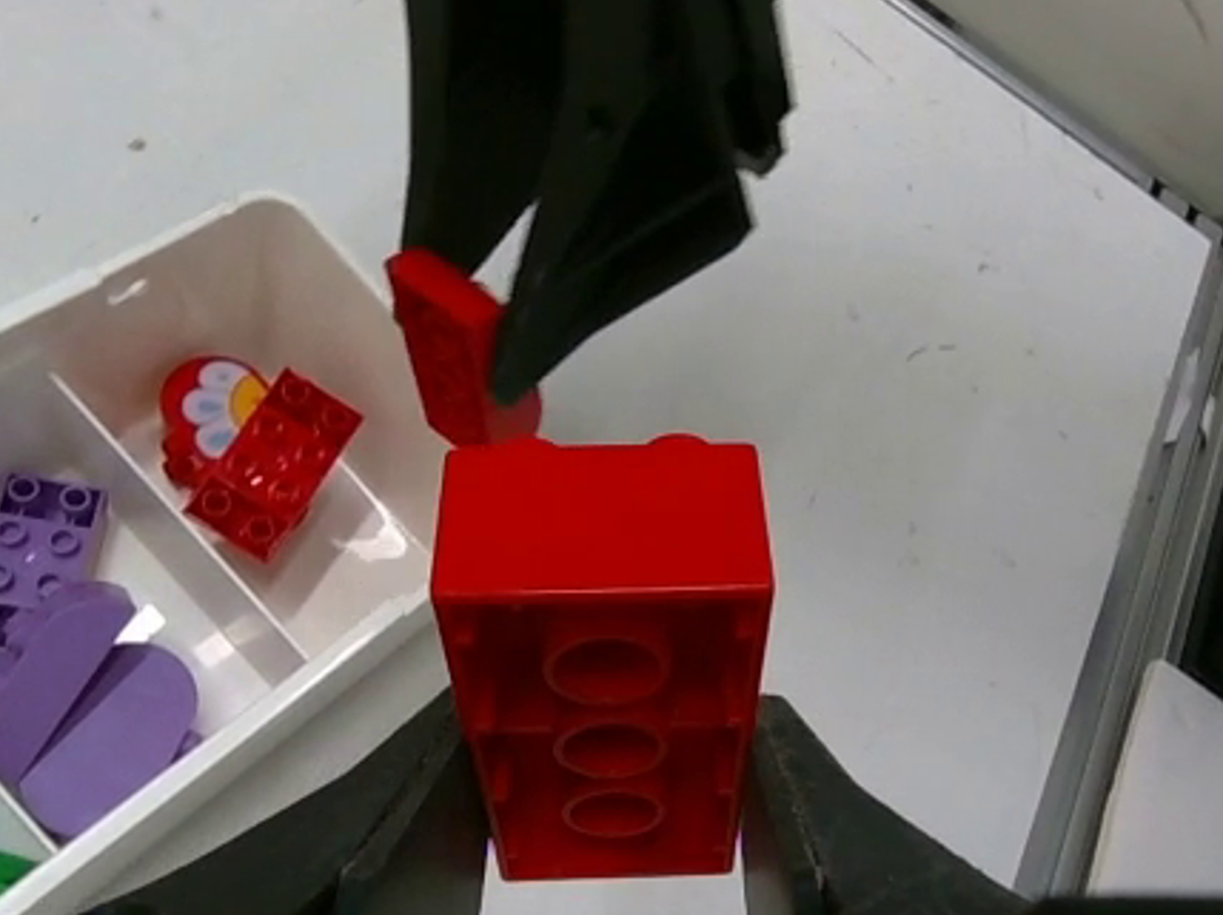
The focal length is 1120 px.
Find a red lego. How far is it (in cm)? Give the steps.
Location: (600, 574)
Opposite edges: (448, 664), (762, 652)
Size in the image = sqrt((762 - 448)^2 + (664 - 652)^2) = 314 px
Physical size: about 3.1 cm
Depth = focal length * physical size / size in the image = 1120 * 3.1 / 314 = 11.1 cm
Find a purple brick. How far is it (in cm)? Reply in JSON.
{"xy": [41, 540], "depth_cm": 37.0}
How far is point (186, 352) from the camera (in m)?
0.401
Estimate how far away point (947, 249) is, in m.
0.618
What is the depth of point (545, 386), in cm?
49.2
